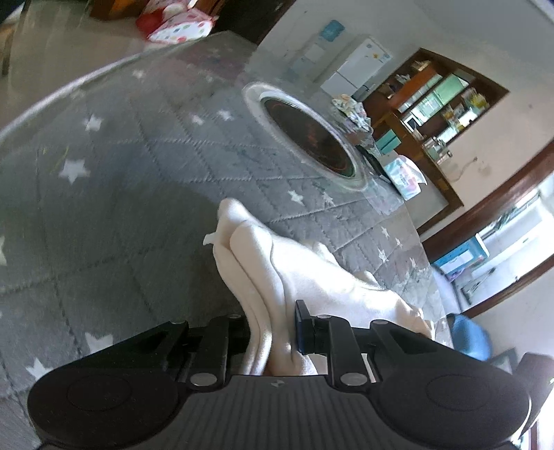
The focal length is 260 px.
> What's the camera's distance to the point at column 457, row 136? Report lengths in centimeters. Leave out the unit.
206.5
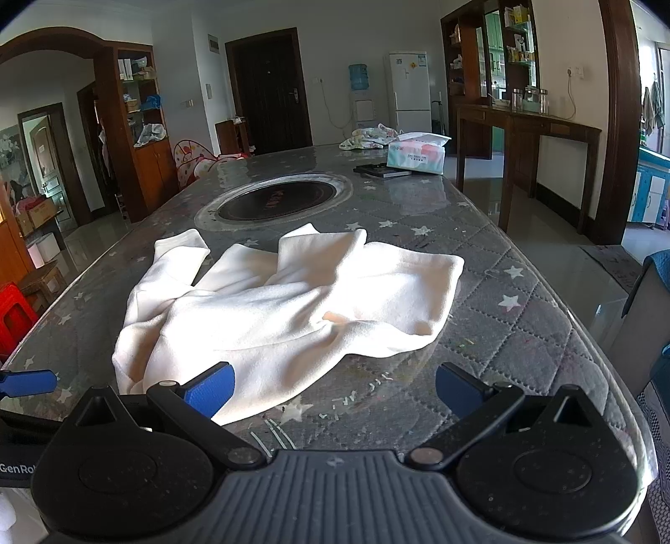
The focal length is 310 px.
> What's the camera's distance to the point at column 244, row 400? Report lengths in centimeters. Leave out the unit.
18.8
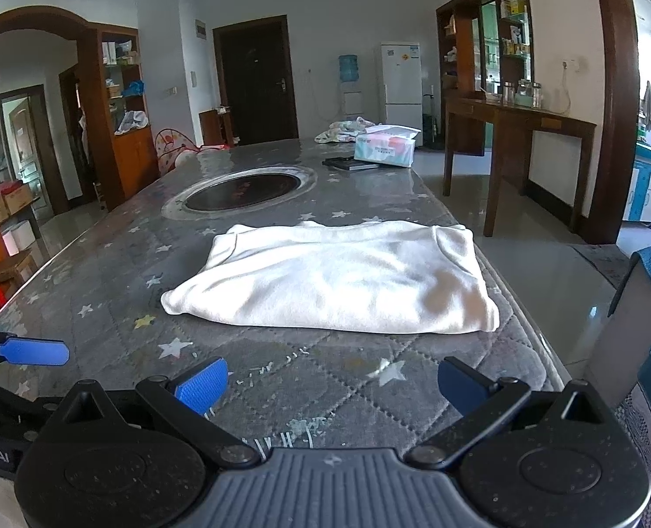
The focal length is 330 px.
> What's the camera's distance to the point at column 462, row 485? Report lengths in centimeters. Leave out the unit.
4.2
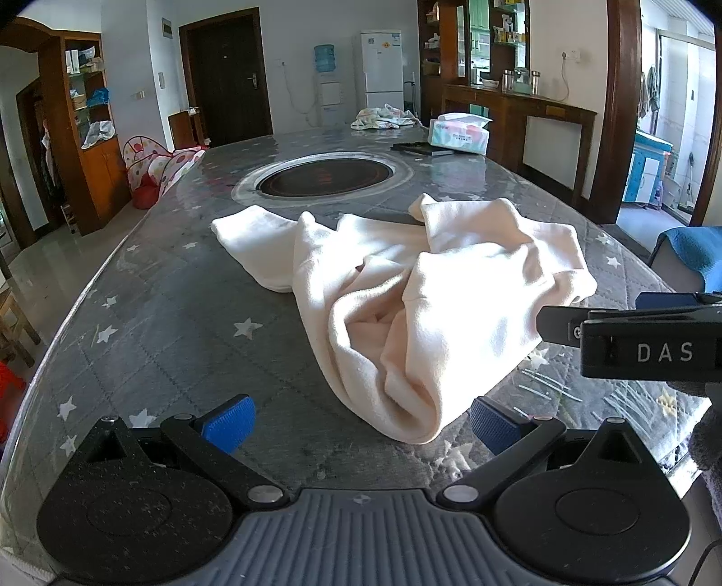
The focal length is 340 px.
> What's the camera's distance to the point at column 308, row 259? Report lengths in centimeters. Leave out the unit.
21.1
